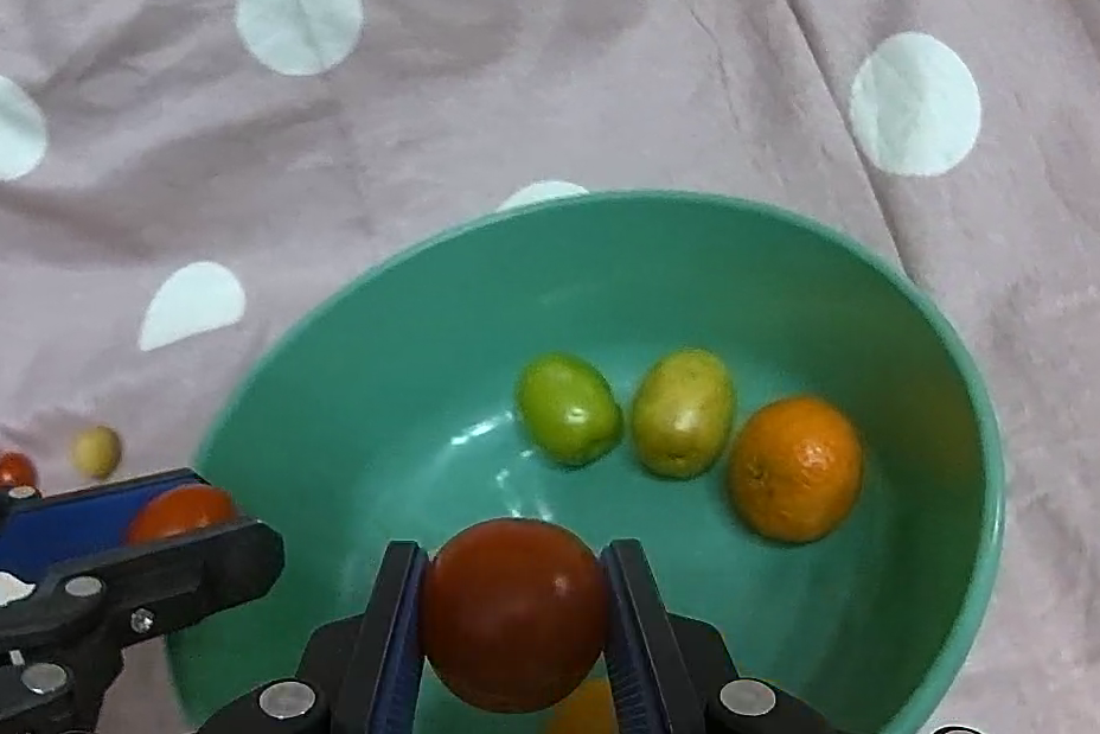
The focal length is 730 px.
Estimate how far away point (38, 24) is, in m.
0.321
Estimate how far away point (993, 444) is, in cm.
12.5
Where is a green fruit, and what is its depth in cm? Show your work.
Location: (568, 409)
Edge pixels: (541, 356), (593, 461)
Size in the image = sqrt((593 - 541)^2 + (461 - 356)^2) = 117 px
Actual size: about 4.1 cm
Depth = focal length * actual size / size in the image = 730 * 4.1 / 117 = 25.6 cm
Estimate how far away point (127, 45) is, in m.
0.332
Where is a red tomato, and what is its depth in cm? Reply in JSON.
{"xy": [179, 512], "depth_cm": 14.7}
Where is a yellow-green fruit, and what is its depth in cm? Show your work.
Location: (680, 413)
Edge pixels: (671, 480), (693, 349)
Size in the image = sqrt((693 - 671)^2 + (480 - 349)^2) = 133 px
Actual size: about 4.3 cm
Depth = focal length * actual size / size in the image = 730 * 4.3 / 133 = 23.6 cm
